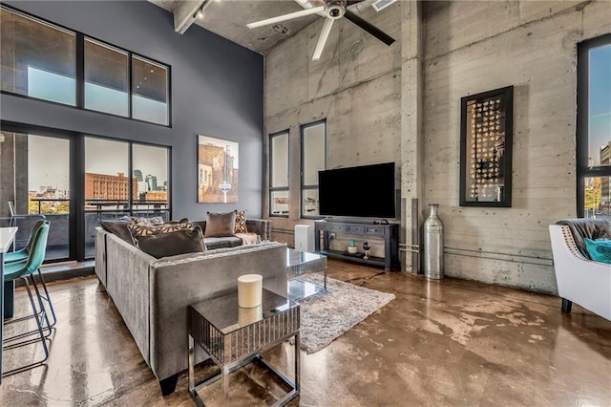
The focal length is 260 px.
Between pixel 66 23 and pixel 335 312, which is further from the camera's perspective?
pixel 66 23

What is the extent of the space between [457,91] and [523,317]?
120 inches

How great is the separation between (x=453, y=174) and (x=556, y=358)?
2.59 metres

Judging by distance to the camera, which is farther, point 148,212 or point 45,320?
point 148,212

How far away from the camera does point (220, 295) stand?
67.8 inches

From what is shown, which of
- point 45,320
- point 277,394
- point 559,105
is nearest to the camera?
point 277,394

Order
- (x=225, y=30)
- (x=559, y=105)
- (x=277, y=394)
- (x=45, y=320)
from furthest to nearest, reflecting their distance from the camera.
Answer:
(x=225, y=30) → (x=559, y=105) → (x=45, y=320) → (x=277, y=394)

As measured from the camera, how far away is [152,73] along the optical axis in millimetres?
5070

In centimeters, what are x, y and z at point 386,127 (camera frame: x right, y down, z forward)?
(140, -132, 459)

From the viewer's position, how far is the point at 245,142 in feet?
20.8

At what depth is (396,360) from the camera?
1848mm

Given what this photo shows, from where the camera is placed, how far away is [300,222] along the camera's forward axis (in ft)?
19.4

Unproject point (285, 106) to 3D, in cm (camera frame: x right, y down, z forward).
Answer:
(-46, -228, 622)

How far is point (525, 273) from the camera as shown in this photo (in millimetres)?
3340

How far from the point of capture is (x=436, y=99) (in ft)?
13.3

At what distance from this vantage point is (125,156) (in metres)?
4.75

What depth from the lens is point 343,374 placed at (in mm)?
1698

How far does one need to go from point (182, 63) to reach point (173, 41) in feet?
1.34

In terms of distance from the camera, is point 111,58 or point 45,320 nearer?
point 45,320

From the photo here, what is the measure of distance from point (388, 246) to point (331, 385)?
9.31 ft

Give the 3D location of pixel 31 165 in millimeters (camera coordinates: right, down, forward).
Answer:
(-4134, -570, 3994)

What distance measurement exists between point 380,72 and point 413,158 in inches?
68.0

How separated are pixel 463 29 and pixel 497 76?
90 centimetres
